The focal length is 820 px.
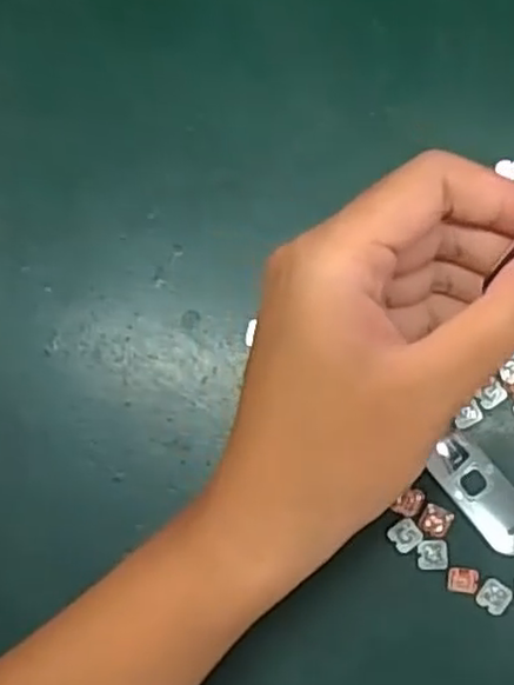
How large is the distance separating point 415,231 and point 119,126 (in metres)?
0.153

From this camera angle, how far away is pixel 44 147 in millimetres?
333

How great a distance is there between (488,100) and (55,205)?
166 mm

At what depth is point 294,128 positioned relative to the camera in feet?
1.019

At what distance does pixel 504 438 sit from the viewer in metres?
0.273

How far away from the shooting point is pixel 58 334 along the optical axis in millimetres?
320

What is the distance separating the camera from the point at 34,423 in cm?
31.7

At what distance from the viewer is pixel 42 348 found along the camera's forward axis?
320mm

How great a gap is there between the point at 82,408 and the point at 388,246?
14.6 cm

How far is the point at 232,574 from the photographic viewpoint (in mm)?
220

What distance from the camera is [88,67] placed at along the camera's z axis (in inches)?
13.11

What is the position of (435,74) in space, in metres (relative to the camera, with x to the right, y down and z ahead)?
(0.066, -0.097, 0.301)

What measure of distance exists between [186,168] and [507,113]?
11.9 centimetres

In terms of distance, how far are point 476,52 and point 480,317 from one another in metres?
0.133

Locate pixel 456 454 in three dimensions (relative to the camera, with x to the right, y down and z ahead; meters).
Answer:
(0.069, 0.039, 0.276)

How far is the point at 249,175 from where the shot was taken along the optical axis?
1.022 ft

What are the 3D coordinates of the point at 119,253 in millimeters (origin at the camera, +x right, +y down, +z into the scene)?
(-50, -32, 319)
